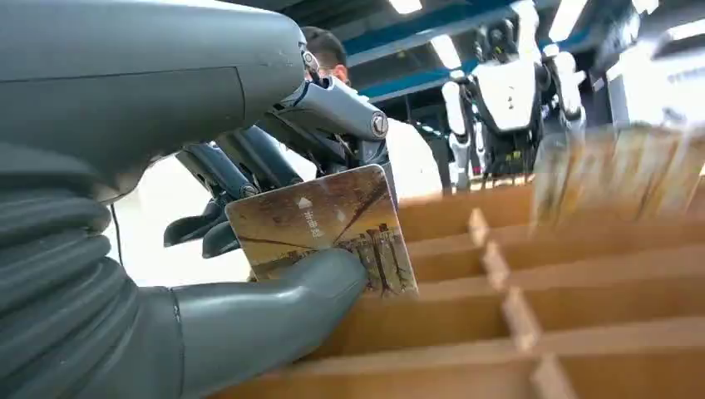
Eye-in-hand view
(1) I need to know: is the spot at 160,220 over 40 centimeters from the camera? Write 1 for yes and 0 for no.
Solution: 1
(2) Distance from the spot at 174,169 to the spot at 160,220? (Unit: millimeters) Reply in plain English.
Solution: The actual distance between the spot at 160,220 and the spot at 174,169 is close to 86 millimeters.
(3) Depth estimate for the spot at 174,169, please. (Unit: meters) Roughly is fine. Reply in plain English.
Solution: The estimated depth of the spot at 174,169 from the camera is 0.59 meters.
